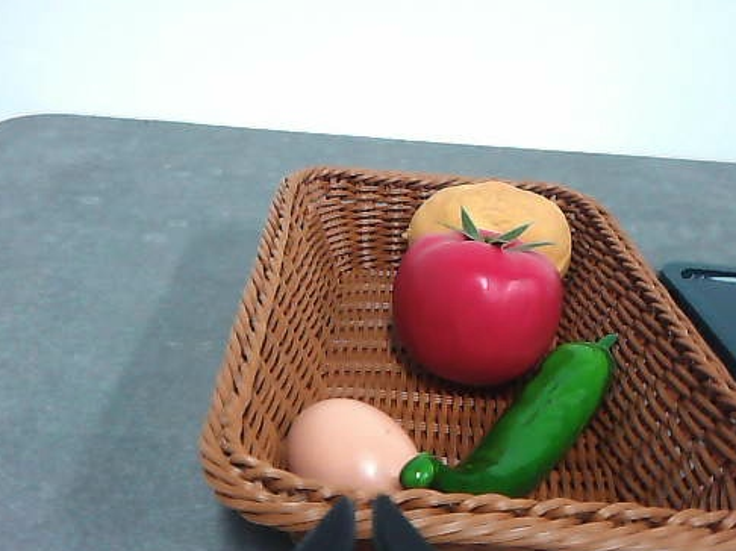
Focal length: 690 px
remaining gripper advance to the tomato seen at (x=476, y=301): 7.4 in
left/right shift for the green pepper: right: 2.7 in
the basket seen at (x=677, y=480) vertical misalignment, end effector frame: down: 2.7 in
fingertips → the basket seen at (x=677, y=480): 7.3 in
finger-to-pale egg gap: 4.8 in
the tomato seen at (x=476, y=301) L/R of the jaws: right
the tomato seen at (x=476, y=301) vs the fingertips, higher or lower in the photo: higher
